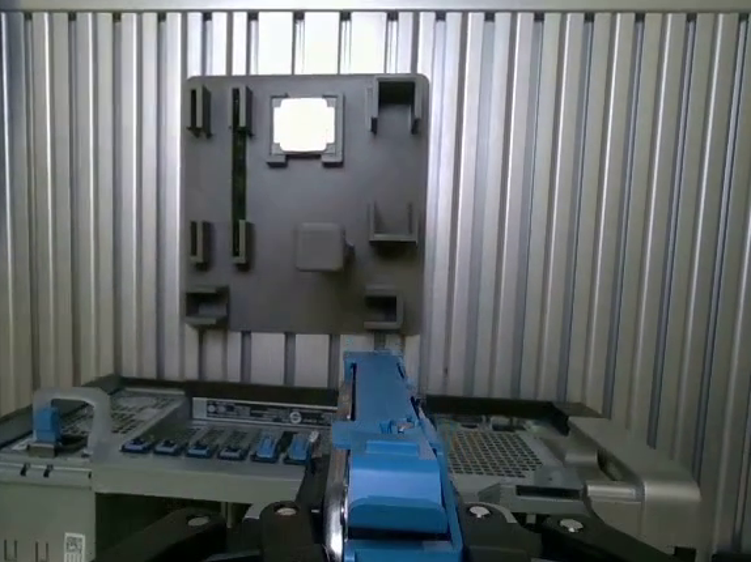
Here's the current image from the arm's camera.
Before I do anything, I need to know how wide the holder plate is. I need it in mm. Number only. 206
Tell me which of the disk and the holder plate sits nearer to the lens. disk
Depth of the case from the viewer? I need it in mm. Number only. 317
